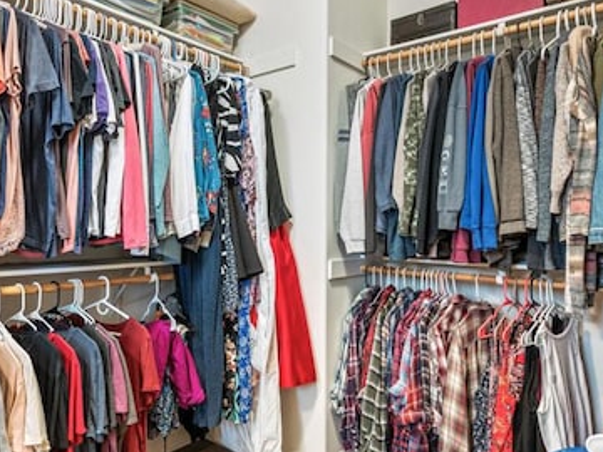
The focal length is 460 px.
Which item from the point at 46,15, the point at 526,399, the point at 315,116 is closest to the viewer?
the point at 46,15

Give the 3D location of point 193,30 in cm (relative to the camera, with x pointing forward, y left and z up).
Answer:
(202, 49, 86)

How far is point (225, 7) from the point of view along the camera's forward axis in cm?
211

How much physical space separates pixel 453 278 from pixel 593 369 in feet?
1.94

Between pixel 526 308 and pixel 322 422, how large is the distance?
95cm

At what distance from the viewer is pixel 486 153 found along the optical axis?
5.96ft

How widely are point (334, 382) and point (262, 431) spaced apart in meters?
0.41

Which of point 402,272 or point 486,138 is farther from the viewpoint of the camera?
point 402,272

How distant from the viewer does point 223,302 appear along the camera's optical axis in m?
1.80

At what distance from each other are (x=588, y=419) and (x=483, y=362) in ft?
1.31

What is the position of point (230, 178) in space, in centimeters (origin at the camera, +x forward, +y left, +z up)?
(180, 29, 19)

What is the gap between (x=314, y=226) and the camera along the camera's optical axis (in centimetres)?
209

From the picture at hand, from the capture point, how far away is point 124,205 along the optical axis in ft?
4.72

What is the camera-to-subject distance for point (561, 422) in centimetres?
174

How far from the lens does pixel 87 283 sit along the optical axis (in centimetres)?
161

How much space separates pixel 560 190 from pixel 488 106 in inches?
15.8

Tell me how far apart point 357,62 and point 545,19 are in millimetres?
731

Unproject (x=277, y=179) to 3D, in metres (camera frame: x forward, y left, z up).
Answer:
(2.02, 0.12, 0.20)

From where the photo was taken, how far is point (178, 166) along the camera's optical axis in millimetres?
1616

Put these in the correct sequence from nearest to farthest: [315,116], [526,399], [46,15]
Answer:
1. [46,15]
2. [526,399]
3. [315,116]

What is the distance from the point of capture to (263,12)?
2.24 meters

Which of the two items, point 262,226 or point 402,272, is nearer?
point 262,226

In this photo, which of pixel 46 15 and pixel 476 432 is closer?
pixel 46 15
